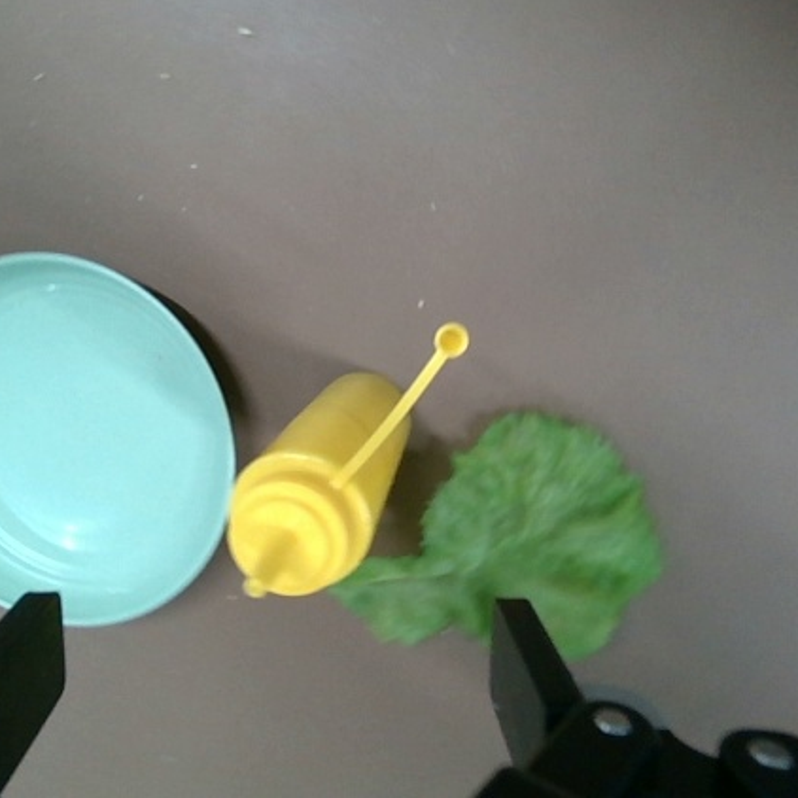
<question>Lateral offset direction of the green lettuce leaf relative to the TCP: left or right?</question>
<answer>right</answer>
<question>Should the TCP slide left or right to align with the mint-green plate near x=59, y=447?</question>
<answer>left</answer>
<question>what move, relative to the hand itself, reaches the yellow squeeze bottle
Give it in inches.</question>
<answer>0 inches to the right / 0 inches up / 2 inches forward</answer>
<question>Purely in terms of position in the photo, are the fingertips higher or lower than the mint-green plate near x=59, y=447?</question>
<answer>lower</answer>
